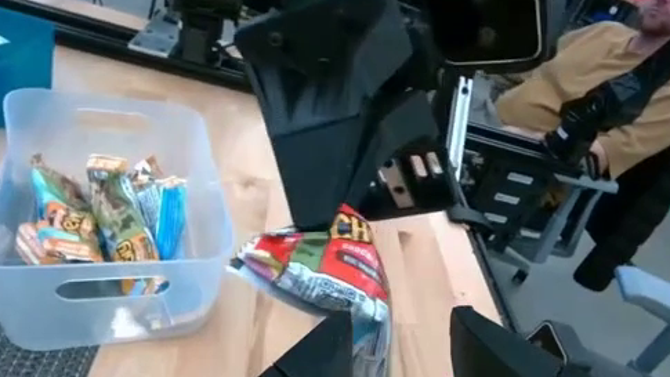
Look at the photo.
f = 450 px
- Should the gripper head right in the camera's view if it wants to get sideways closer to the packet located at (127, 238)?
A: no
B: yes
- A: no
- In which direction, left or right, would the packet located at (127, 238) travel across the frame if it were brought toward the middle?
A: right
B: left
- A: right
